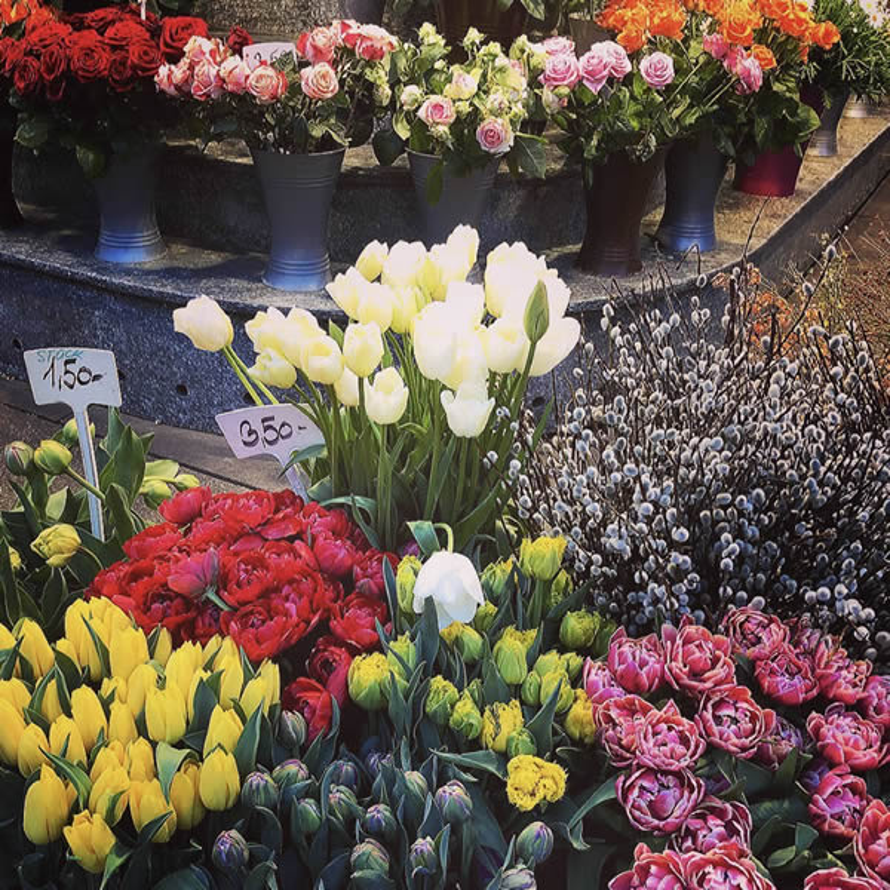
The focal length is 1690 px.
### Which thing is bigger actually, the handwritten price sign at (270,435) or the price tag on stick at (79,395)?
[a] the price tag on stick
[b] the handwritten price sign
[a]

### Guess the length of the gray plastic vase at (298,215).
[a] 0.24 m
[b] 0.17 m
[a]

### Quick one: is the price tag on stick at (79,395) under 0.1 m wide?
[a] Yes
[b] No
[a]

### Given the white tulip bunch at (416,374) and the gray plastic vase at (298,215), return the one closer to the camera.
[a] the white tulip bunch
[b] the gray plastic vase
[a]

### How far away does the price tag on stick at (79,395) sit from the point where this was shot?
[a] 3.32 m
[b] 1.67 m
[b]

